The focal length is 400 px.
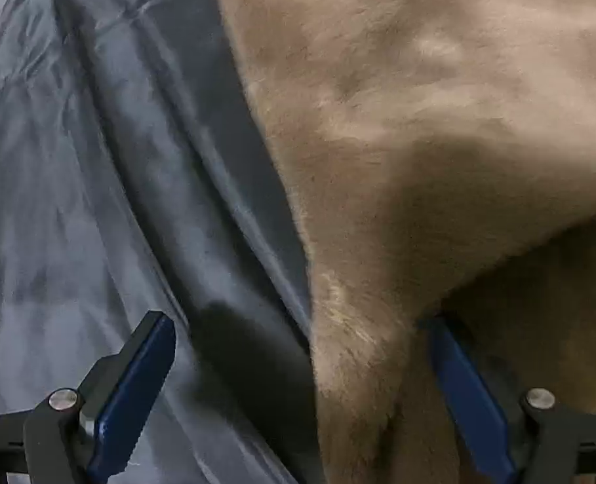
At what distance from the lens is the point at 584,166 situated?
0.318ft

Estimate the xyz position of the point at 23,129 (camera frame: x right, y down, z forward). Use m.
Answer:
(-0.136, -0.053, 0.160)

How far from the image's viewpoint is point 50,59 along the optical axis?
6.67 inches

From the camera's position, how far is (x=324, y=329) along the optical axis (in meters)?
0.111

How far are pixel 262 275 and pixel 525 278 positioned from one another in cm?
8.9

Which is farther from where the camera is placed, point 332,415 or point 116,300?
point 116,300

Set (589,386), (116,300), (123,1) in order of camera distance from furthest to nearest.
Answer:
(123,1) > (116,300) > (589,386)

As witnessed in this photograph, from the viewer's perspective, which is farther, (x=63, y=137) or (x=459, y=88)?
(x=63, y=137)

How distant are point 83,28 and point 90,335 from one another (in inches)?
6.27

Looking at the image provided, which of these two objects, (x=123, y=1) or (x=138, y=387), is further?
(x=123, y=1)

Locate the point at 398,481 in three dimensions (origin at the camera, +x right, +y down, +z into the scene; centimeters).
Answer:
(3.0, 7.3, 10.3)

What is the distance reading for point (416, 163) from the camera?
4.02 inches

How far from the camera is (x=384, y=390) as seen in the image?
0.342ft

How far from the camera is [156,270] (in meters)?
0.139

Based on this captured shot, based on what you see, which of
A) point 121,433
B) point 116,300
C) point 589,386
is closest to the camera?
point 121,433

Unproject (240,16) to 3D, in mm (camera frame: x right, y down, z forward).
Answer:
(-21, -82, 129)

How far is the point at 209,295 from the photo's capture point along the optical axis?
5.42 inches

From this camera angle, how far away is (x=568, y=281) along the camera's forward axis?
0.115 metres

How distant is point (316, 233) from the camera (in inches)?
4.39

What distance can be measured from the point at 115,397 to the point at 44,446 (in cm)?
2.1

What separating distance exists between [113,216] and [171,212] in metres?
0.024

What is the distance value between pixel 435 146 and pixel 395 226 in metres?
0.025

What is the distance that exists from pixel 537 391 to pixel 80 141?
185mm
